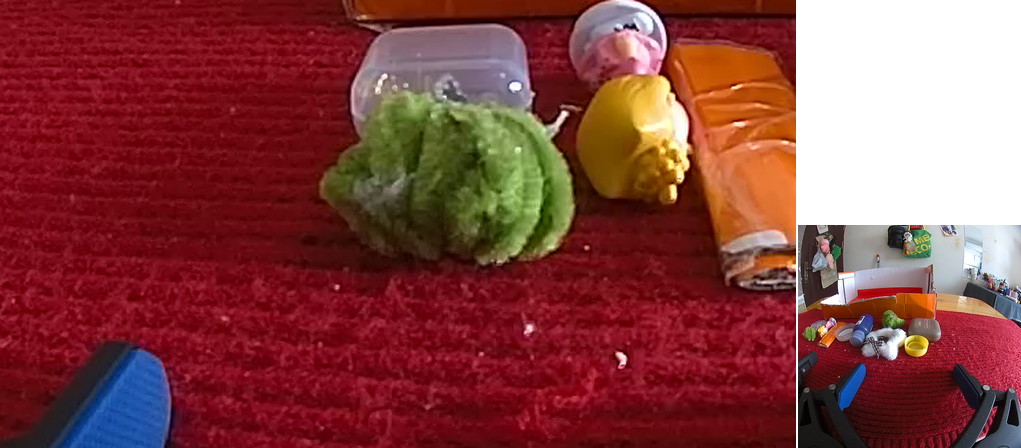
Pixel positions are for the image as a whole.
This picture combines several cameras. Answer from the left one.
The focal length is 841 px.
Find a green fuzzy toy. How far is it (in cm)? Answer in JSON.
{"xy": [448, 180], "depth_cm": 12.4}
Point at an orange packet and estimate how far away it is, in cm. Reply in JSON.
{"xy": [774, 166], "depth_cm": 14.6}
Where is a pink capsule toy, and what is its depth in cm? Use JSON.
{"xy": [620, 42], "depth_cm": 16.6}
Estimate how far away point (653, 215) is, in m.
0.14
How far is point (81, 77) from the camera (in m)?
0.18
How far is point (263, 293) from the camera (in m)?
0.12
